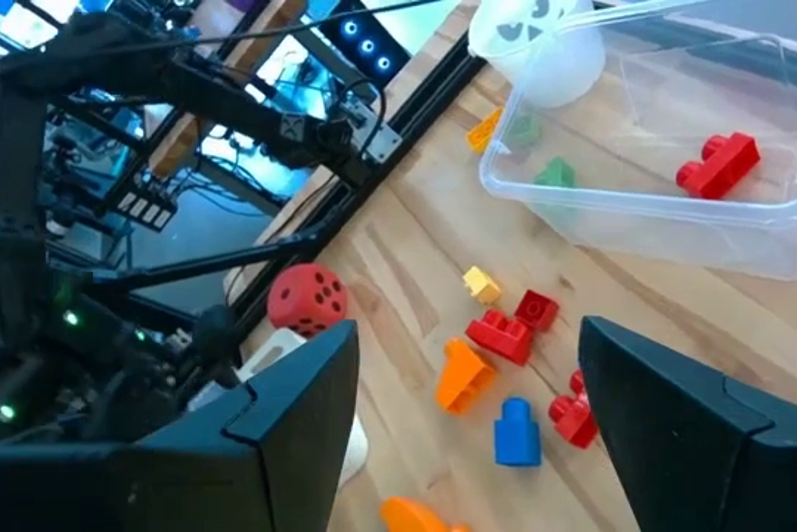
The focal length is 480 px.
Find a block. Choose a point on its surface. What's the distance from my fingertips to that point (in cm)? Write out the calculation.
Where the fingertips would meet: pixel (479, 346), depth ≈ 10.9 cm
Block: pixel (515, 427), depth ≈ 43.3 cm
Forward = object depth - fingertip depth = 43.3 - 10.9 = 32.4 cm
Right of the fingertips ≈ 6.5 cm
Down from the fingertips ≈ 12.8 cm
Straight-line distance = √(forward² + right² + down²) = √(32.4² + 6.5² + 12.8²) = 35.4 cm
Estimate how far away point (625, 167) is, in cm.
51.3
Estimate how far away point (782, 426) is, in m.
0.060
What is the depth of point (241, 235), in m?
2.455
